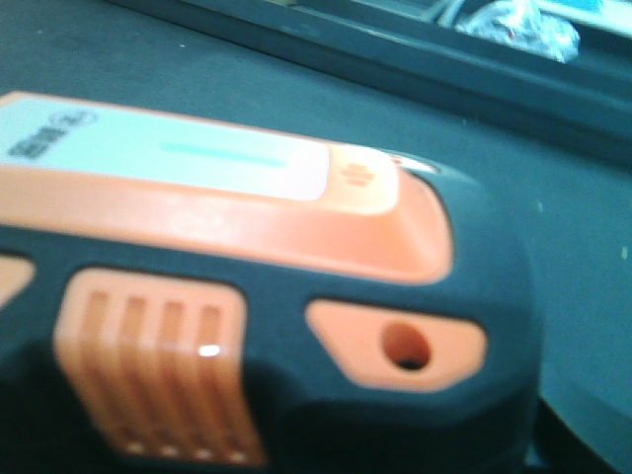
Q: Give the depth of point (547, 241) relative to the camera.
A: 20.6 inches.
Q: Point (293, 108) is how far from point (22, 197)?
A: 24.0 inches.
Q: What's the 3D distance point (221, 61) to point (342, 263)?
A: 28.3 inches.
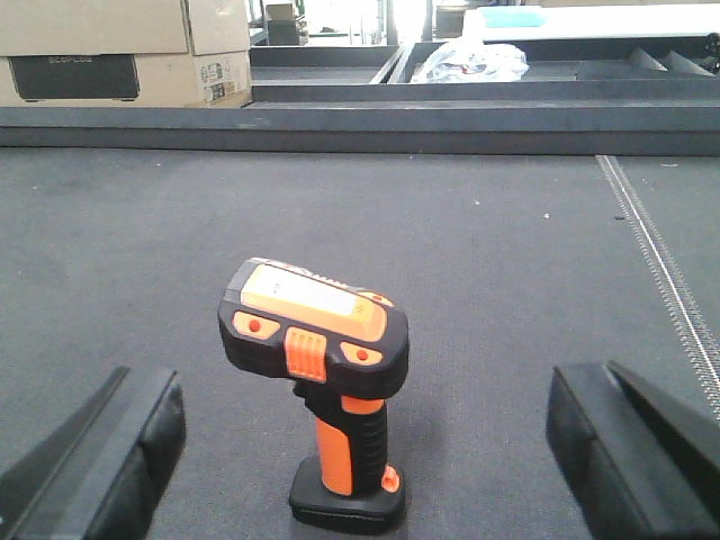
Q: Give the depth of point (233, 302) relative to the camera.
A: 11.4 inches.
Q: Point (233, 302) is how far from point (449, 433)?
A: 8.9 inches.
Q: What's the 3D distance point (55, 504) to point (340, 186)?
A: 30.6 inches.
